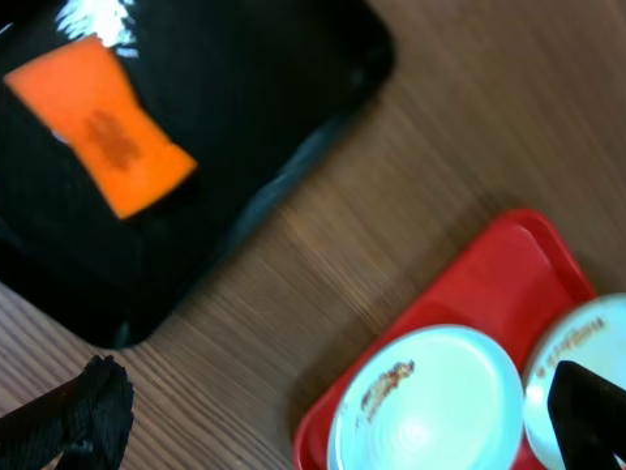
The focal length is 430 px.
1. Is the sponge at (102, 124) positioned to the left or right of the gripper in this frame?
Left
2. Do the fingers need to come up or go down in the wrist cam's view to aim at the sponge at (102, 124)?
Up
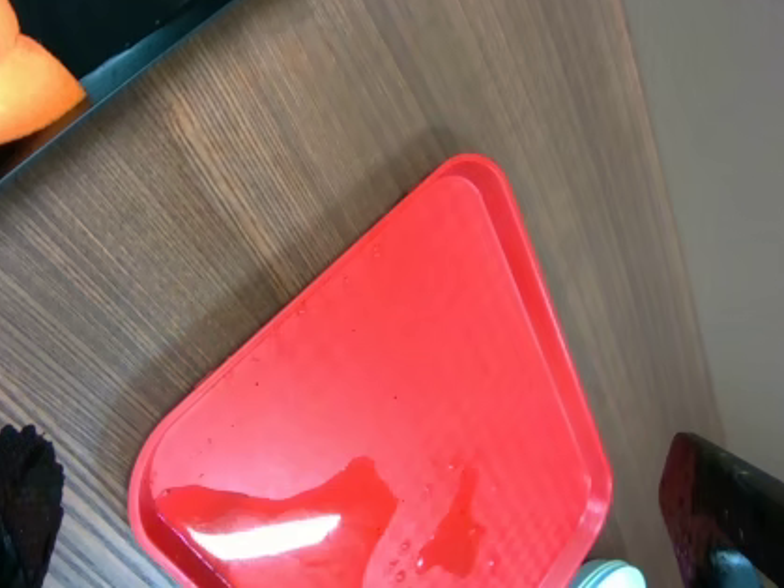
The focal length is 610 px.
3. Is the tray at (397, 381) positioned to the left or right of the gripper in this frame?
Right
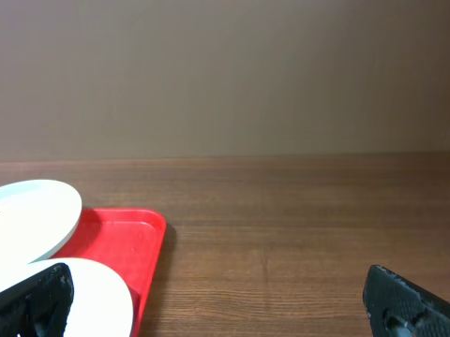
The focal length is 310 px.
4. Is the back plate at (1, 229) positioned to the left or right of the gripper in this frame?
Left
